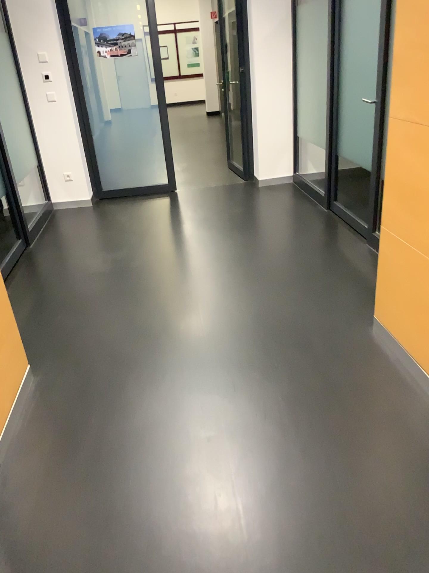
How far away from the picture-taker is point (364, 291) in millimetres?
2908

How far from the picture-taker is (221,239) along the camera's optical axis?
3941 millimetres

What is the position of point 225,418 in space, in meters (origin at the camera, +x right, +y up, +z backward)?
(0.05, -0.59, -2.01)

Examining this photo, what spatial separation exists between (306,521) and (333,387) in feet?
2.34

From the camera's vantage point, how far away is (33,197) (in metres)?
4.99

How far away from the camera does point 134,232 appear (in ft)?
14.1

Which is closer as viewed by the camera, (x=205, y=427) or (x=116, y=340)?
(x=205, y=427)

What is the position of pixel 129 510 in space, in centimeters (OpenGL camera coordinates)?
(-29, -79, -164)

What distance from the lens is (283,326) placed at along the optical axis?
2631 mm

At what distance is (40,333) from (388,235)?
6.60ft

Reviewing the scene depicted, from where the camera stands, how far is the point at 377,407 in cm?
200

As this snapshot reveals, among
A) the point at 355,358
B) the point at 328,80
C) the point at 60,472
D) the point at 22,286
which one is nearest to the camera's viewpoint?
the point at 60,472

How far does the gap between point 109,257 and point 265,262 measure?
1.28 m

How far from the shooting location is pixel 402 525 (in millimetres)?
1499

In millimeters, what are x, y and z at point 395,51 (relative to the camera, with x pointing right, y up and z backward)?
(735, 922, -1913)

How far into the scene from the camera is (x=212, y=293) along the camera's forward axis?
121 inches

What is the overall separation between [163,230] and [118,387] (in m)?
2.23

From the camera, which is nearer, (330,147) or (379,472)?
(379,472)

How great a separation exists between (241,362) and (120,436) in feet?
2.30

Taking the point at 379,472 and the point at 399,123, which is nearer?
the point at 379,472

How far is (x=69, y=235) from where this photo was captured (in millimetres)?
4402

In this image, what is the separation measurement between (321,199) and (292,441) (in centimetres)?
305

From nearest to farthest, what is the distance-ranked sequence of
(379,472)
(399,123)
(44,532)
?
(44,532) → (379,472) → (399,123)
